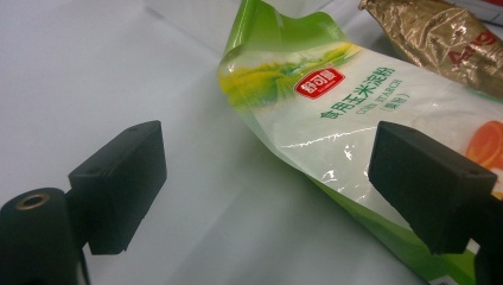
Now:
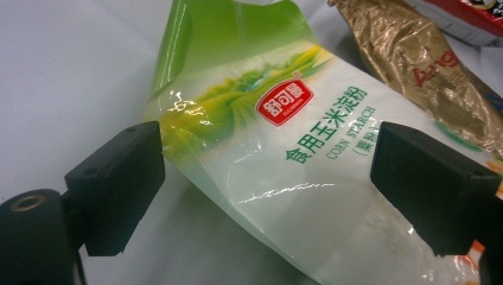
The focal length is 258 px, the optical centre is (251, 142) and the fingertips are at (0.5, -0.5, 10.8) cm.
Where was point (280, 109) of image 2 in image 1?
[315, 88]
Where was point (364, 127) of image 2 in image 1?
[392, 94]
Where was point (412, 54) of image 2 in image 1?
[446, 39]
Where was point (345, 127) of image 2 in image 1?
[374, 96]
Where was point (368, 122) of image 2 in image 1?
[395, 91]
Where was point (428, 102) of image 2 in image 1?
[468, 80]
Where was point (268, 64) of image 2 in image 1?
[305, 59]
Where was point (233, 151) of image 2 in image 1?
[277, 112]
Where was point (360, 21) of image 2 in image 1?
[389, 18]
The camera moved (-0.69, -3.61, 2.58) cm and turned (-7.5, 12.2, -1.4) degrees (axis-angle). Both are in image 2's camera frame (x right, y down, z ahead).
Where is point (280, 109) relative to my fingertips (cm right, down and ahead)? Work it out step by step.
Match in image 1: (315, 88)
Lens distortion: small
Without the rotation = (315, 88) rotated by (7.5, -12.2, 1.4) degrees = (262, 55)
Disparity in y = 55 - 109 = -54 px
Pixels from centre = 55 - 142 = -87 px
Depth = (focal length · move down - pixels from centre · move ahead) / disparity = (258 · (-3.61) - (-87) · 2.58) / (-54) = (-931.38 - (-224.46)) / (-54) = -706.92 / (-54) = 13.1 cm
Right of the camera = (x - centre x) · depth / focal length = (280 - 251) · 13.1 / 258 = 1.5 cm
Down from the camera = (y - centre y) · depth / focal length = (109 - 142) · 13.1 / 258 = -1.7 cm
Offset = (right, down, depth) - fingertips = (1.5, -1.7, 13.1) - (0.5, -0.5, 10.8) = (1.0, -1.2, 2.3) cm
Between the fingers? no
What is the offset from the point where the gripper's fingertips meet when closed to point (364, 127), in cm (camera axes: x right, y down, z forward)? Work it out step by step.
Match in image 1: (392, 94)
Lens distortion: small
Without the rotation = (392, 94) rotated by (7.5, -12.2, 1.4) degrees = (332, 66)
Disparity in y = 66 - 127 = -61 px
Pixels from centre = 66 - 142 = -76 px
Depth = (focal length · move down - pixels from centre · move ahead) / disparity = (258 · (-3.61) - (-76) · 2.58) / (-61) = (-931.38 - (-196.08)) / (-61) = -735.3 / (-61) = 12.1 cm
Right of the camera = (x - centre x) · depth / focal length = (364 - 251) · 12.1 / 258 = 5.3 cm
Down from the camera = (y - centre y) · depth / focal length = (127 - 142) · 12.1 / 258 = -0.7 cm
Offset = (right, down, depth) - fingertips = (5.3, -0.7, 12.1) - (0.5, -0.5, 10.8) = (4.8, -0.2, 1.3) cm
Between the fingers? maybe
